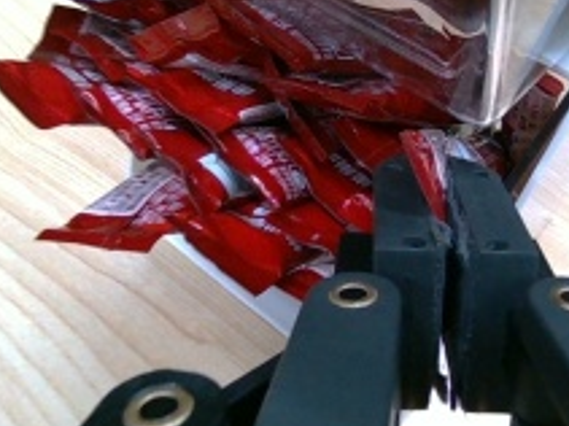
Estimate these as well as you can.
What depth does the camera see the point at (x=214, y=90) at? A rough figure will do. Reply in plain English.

Measured from the camera, the point at (x=214, y=90) is 6 inches away.

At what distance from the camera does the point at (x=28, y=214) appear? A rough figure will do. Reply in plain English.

From the viewpoint of this photo, the point at (x=28, y=214) is 10 inches away.

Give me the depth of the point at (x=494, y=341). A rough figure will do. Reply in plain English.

The point at (x=494, y=341) has a depth from the camera of 3 inches.

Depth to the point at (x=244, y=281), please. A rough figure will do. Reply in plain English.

Seen from the camera, the point at (x=244, y=281) lies at a depth of 5 inches.

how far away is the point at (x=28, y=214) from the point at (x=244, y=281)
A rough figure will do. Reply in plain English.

The point at (x=244, y=281) and the point at (x=28, y=214) sit about 6 inches from each other.

